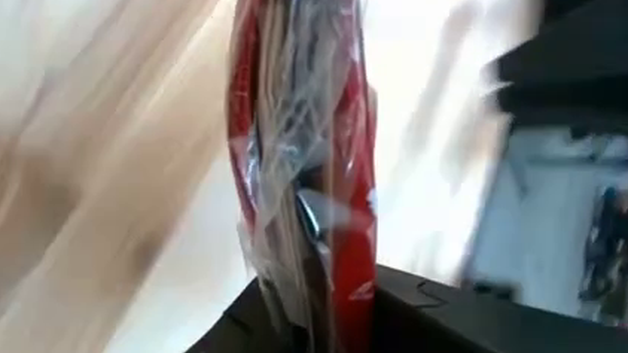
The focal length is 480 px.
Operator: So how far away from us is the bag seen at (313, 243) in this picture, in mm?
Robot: 76 millimeters.
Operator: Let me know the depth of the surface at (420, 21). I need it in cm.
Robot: 41.1 centimeters.
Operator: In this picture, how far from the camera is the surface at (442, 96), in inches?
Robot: 17.8 inches.
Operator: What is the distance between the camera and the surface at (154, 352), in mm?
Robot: 184 millimeters.
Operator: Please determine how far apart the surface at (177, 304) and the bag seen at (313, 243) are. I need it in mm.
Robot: 138 millimeters.
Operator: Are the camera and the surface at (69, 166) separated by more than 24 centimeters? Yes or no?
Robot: No.
